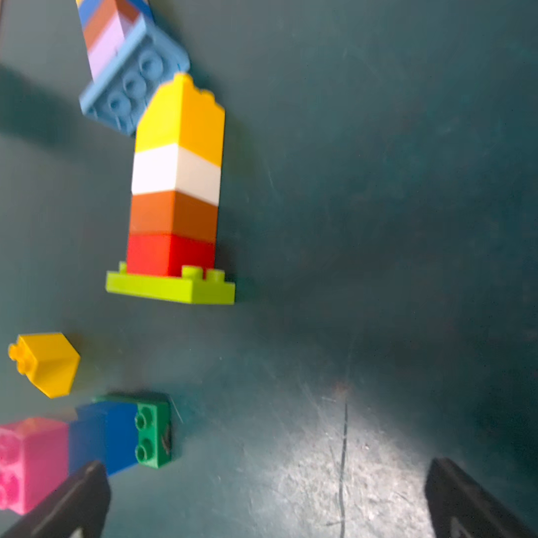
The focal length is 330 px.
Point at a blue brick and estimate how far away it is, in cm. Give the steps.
Location: (151, 56)
Endpoints: (103, 123), (168, 36)
Apparent span = √((168 - 103)² + (123 - 36)²) = 109 px
Actual span ≈ 6.5 cm
Distance = focal length × actual span / apparent span = 330 × 6.5 / 109 = 19.7 cm
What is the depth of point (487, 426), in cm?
11.4
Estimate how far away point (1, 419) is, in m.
0.309
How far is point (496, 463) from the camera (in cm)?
11.2
